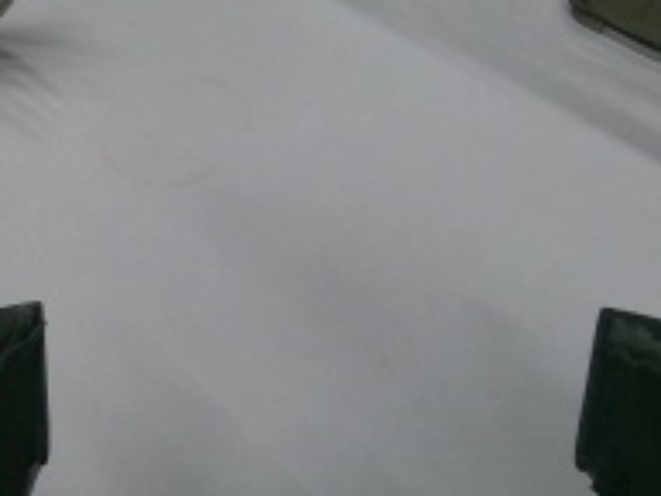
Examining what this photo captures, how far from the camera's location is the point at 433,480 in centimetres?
13.5

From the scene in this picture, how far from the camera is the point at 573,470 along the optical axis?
13.6cm

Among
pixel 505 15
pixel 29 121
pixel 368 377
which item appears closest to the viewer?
pixel 368 377

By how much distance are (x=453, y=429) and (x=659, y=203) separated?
2.91 inches

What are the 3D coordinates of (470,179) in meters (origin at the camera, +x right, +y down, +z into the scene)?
(0.032, -0.016, 0.179)

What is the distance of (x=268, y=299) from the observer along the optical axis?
159 millimetres

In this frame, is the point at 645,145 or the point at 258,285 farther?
the point at 645,145

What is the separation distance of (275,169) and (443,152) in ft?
0.132

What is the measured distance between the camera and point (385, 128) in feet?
0.623

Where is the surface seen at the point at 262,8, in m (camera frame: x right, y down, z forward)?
(-0.021, -0.070, 0.221)

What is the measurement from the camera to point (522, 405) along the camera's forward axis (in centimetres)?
14.4

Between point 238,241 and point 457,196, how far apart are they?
0.051 m

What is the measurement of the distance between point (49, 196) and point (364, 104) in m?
0.083

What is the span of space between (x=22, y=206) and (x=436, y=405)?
4.25 inches

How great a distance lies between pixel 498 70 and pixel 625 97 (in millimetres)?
31

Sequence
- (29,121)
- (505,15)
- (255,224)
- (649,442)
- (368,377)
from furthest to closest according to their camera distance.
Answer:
(505,15) → (29,121) → (255,224) → (368,377) → (649,442)

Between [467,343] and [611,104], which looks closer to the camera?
[467,343]

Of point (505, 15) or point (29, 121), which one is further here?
point (505, 15)

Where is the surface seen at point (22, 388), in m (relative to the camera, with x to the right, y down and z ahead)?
(-0.034, 0.016, 0.079)

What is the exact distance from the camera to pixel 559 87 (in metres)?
0.198

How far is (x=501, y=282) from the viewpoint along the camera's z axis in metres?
0.162

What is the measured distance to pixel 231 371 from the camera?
0.148 meters

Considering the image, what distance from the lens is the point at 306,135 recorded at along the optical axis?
18.9 centimetres
